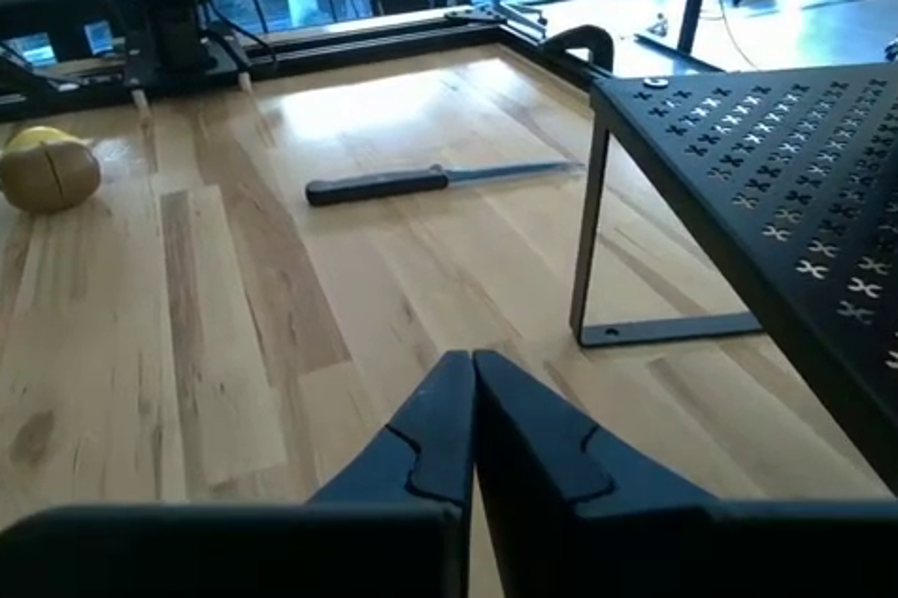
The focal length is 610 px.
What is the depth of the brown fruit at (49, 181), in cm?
43.6
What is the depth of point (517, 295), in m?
0.36
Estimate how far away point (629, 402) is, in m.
0.29
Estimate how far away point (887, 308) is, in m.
0.13
